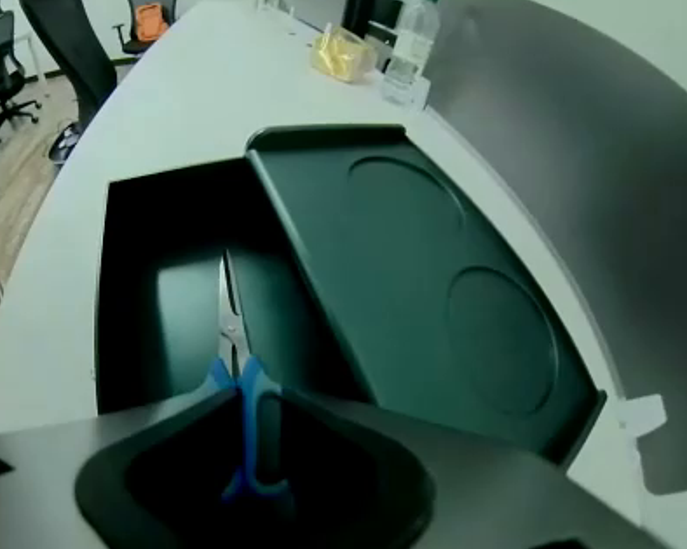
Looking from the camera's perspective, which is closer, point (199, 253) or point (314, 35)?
point (199, 253)

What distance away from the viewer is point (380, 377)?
106 millimetres

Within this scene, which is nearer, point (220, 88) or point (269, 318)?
point (269, 318)

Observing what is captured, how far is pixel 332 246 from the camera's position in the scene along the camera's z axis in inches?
5.29

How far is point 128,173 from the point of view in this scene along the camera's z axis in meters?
0.20

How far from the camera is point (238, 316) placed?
0.16 m

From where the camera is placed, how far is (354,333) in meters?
0.11

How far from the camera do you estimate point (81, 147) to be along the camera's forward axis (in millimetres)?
196

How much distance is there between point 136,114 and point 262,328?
1.186ft

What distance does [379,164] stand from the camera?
0.19 meters

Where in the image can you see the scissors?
[253,452]

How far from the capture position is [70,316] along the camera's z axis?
0.394 feet

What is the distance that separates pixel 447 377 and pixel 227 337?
0.13m

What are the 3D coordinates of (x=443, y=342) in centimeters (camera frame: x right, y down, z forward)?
(4.8, 3.2, 12.5)

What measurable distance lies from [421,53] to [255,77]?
309 millimetres

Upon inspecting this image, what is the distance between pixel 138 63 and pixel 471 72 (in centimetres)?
66.9

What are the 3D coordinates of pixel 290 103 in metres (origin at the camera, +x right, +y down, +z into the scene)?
(-0.072, -0.272, 0.367)

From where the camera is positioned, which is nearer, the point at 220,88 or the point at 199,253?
the point at 199,253
